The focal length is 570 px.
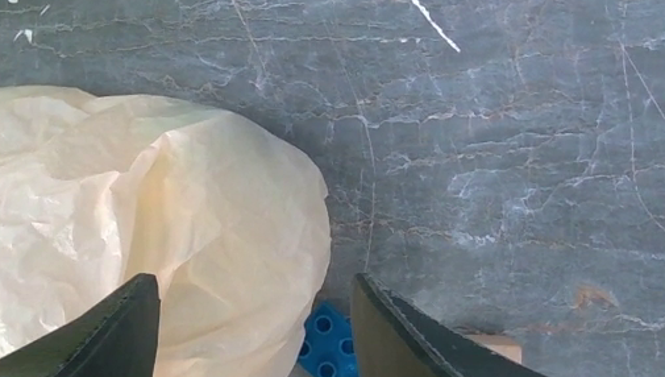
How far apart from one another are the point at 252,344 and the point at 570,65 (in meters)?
0.204

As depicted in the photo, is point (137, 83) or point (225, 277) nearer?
point (225, 277)

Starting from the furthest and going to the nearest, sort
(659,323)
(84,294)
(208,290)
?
(659,323), (208,290), (84,294)

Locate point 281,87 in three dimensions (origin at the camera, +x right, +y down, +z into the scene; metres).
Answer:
(-0.028, -0.053, 0.303)

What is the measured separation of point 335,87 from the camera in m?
0.301

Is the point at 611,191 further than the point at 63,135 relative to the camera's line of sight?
Yes

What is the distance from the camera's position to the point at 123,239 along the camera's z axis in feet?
0.590

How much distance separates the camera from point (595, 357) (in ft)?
0.917

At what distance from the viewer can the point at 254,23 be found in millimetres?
308

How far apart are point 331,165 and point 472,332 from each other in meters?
0.108

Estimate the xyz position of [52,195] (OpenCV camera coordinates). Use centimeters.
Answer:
(-9.3, 0.2, 17.8)

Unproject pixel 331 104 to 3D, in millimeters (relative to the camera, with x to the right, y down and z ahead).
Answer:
(-2, -43, 300)

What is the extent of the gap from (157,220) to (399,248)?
0.136 metres

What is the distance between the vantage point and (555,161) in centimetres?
29.0

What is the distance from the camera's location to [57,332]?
0.307ft

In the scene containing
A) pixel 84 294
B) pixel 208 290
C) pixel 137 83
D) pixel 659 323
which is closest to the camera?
pixel 84 294

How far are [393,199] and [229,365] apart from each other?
0.410 feet

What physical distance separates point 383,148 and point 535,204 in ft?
0.254

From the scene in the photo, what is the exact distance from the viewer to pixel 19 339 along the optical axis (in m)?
0.152

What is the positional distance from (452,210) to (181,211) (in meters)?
0.145

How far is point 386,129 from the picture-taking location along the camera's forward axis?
0.974ft

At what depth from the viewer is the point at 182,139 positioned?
0.214 m

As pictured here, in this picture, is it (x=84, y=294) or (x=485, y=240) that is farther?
(x=485, y=240)
